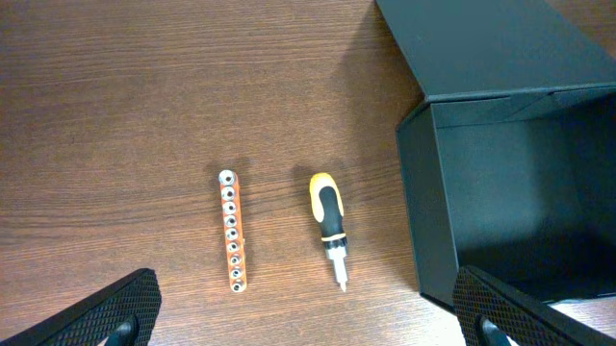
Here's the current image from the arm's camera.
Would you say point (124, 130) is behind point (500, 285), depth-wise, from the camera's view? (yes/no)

yes

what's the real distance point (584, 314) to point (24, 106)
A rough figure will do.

Straight line: 0.64 metres.

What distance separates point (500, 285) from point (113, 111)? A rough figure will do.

About 0.38 metres, straight-line.

